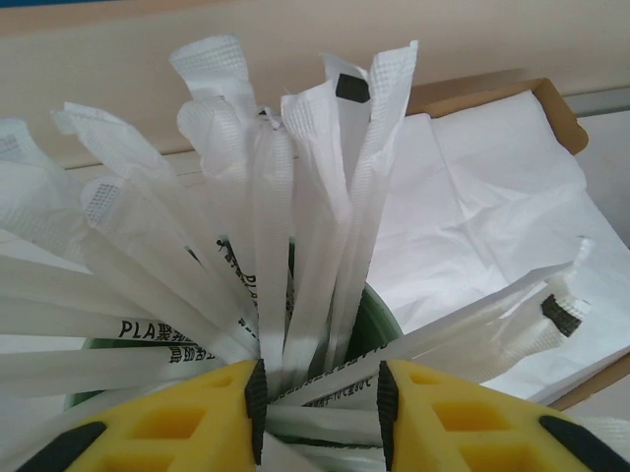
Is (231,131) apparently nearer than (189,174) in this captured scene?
Yes

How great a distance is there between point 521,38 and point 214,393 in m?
0.333

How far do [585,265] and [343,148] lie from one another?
25.7 centimetres

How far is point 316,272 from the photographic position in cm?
10.5

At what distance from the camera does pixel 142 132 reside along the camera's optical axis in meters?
0.286

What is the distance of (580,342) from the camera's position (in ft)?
0.801

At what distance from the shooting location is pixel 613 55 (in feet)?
1.134

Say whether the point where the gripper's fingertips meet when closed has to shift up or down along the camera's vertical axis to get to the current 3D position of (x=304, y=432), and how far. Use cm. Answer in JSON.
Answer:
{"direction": "down", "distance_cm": 1.9}

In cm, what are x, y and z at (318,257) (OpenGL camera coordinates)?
(0.1, -0.6, -10.2)

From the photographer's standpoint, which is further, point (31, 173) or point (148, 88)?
point (148, 88)

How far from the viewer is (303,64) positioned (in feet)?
0.853

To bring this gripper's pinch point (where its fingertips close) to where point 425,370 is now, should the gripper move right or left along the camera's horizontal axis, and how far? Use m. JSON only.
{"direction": "right", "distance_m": 0.022}

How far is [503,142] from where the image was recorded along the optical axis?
29.1 cm

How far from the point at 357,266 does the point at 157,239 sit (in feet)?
0.175

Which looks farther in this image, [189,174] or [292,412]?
[189,174]

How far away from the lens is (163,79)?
0.243 meters

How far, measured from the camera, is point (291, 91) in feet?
0.933

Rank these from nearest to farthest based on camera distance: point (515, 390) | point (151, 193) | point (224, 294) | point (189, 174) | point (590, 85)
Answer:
point (151, 193)
point (224, 294)
point (515, 390)
point (189, 174)
point (590, 85)

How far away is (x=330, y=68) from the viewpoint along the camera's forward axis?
8.2 centimetres

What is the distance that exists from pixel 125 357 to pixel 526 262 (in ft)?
0.820

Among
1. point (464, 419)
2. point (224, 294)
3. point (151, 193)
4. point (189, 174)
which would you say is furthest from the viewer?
point (189, 174)

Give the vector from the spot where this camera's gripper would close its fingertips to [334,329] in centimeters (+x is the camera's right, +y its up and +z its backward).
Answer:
(0.4, 0.5, -2.8)

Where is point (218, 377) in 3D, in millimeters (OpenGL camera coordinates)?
(-21, -30, -81)

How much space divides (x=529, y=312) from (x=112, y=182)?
3.79 inches

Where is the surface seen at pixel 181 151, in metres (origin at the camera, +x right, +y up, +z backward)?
(-0.110, 0.068, -0.316)

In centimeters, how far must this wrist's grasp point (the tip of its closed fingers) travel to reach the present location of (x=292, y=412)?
2.2

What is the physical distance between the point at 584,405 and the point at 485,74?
26.8 cm
